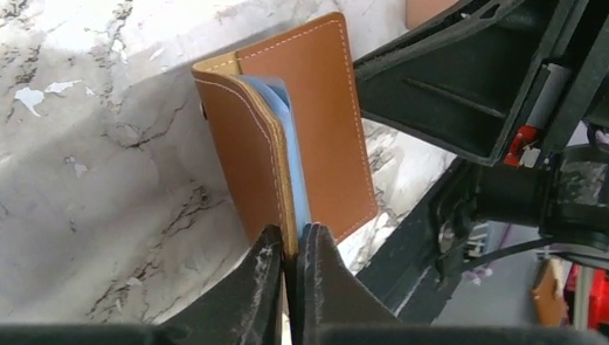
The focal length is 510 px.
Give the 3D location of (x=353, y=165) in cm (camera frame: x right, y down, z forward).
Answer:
(2.4, -0.3, 24.0)

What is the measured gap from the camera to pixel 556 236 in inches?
16.44

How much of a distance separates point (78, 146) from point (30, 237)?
0.03 m

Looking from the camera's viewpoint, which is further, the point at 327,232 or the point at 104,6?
the point at 104,6

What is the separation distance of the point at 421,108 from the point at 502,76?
1.48 inches

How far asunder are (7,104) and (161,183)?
0.06 m

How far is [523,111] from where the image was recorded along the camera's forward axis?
8.42 inches

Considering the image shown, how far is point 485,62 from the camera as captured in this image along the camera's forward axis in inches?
8.48

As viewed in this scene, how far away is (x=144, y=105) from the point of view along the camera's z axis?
0.19 metres

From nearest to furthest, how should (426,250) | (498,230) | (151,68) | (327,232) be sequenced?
1. (327,232)
2. (151,68)
3. (426,250)
4. (498,230)

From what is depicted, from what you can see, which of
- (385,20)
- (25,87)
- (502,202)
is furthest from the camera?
(502,202)

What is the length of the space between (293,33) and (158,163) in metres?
0.07

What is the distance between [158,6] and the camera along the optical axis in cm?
18.8

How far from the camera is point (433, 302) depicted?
0.44m

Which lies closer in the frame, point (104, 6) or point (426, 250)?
point (104, 6)

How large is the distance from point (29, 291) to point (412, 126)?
0.17 metres

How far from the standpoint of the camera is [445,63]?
221mm

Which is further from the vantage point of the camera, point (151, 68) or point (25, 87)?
point (151, 68)

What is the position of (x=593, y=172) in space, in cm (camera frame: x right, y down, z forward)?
(23.3, 0.0, 39.8)

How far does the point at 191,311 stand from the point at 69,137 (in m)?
0.11

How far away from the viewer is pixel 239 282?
98 millimetres

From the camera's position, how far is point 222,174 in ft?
0.73

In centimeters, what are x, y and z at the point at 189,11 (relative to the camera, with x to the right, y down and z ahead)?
(-4.5, -6.3, 19.9)
